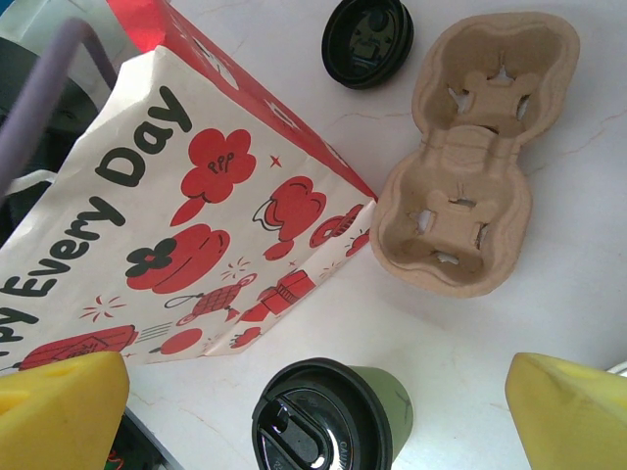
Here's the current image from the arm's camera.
Suppose a laser rangefinder on the camera measures both. Which reflection returns later, the black lid seen at <318, 416> or the brown cup carrier seen at <454, 210>?
Options: the black lid | the brown cup carrier
the brown cup carrier
If the arm is centered on the black lid seen at <318, 416> and needs to be centered on the brown cup carrier seen at <454, 210>, does it move right or left in the camera view?
Options: left | right
right
With two side-by-side cameras at this spot, which would have the smaller pixel offset between views: the black lid seen at <318, 416> or the brown cup carrier seen at <454, 210>?
Options: the brown cup carrier | the black lid
the brown cup carrier
Which way, right or left, should the view swing so the shot moves off the brown cup carrier seen at <454, 210> and onto the black lid seen at <318, 416>?
Options: right | left
left
